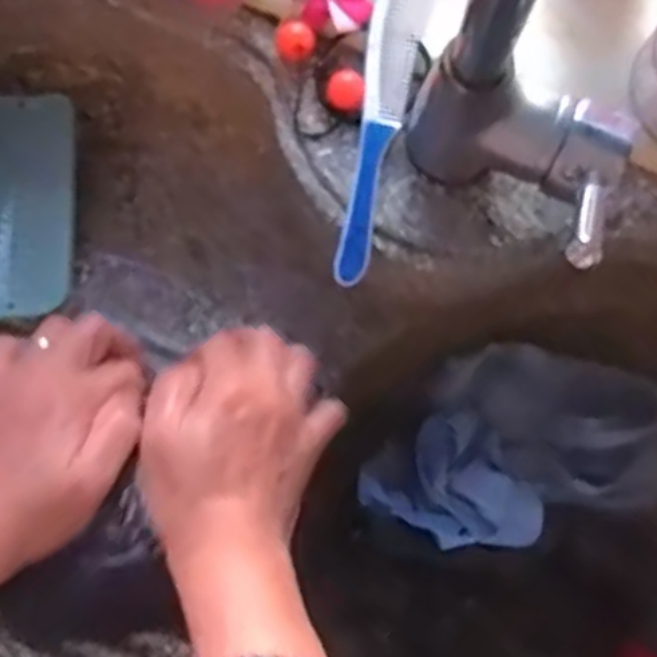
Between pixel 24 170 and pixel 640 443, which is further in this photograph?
pixel 640 443

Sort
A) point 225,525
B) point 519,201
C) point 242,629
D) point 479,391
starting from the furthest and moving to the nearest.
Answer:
point 479,391
point 519,201
point 225,525
point 242,629

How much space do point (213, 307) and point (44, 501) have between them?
0.579 feet

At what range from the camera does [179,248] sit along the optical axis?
602 mm

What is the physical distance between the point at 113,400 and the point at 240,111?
0.696 feet

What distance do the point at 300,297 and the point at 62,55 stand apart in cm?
20.9

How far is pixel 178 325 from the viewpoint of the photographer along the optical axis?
575mm

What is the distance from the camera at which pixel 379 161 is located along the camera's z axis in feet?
1.61

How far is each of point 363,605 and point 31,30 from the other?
16.19 inches

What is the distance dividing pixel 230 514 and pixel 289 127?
20.2 cm

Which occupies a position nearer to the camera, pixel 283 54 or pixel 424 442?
pixel 283 54

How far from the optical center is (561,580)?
0.62 m

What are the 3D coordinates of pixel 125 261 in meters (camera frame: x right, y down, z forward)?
(-0.126, -0.042, 0.589)

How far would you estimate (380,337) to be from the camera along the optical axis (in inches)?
23.14

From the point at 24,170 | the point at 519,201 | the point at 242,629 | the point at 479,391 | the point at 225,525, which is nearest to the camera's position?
the point at 242,629

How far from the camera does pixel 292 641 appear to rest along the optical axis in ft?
1.33

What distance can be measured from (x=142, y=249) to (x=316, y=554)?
23.3 cm

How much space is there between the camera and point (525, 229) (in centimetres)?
49.1

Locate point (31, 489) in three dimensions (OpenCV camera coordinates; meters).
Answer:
(-0.137, 0.074, 0.446)

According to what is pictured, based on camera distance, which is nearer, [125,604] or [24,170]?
[125,604]

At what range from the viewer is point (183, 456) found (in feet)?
1.54

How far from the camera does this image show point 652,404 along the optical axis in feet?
2.05

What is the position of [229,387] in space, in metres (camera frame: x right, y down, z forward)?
(-0.050, 0.030, 0.488)
